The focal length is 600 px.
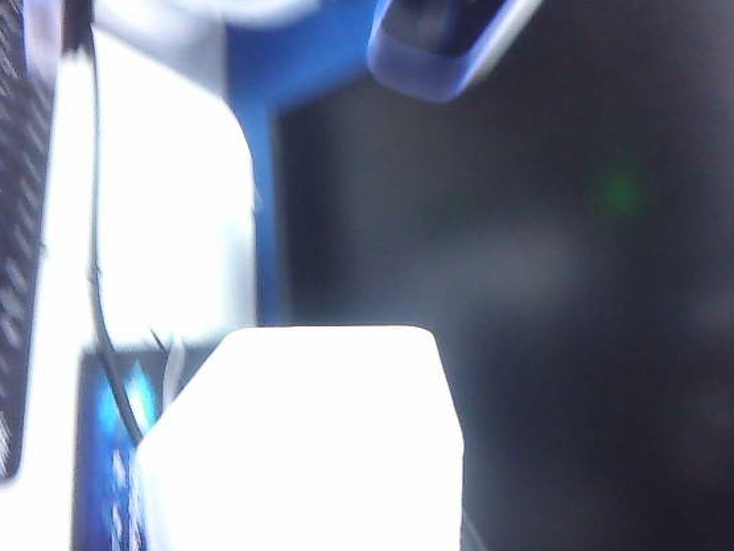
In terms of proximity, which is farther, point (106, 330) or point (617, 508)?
point (106, 330)

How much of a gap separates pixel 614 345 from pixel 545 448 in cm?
6.9

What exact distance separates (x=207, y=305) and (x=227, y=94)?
288mm

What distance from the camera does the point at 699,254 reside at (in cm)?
31.1

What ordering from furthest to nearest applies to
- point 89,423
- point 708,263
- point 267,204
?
point 267,204 > point 89,423 > point 708,263

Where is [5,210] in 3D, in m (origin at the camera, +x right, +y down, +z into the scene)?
(-0.248, -0.045, 0.425)

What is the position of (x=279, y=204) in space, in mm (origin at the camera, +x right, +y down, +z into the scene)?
(-72, -59, 496)

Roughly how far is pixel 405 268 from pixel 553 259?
0.103 metres

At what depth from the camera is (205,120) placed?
0.649 meters

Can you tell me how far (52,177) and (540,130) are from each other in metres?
0.366

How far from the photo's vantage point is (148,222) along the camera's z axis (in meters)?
0.547

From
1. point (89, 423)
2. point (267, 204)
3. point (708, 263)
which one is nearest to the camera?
point (708, 263)

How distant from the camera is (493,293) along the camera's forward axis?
1.225 feet

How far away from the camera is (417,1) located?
0.114 m

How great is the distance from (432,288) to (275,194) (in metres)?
0.175

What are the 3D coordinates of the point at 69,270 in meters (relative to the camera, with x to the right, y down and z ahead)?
(-0.227, -0.004, 0.469)

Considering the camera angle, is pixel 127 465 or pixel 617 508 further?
pixel 127 465

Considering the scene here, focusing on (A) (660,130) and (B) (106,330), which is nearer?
(A) (660,130)

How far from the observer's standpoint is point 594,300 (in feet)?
1.104

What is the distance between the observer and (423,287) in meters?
0.403

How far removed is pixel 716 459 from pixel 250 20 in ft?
2.233

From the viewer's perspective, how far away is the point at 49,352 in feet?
1.446

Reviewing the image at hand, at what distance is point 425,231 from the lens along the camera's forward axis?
1.350 ft
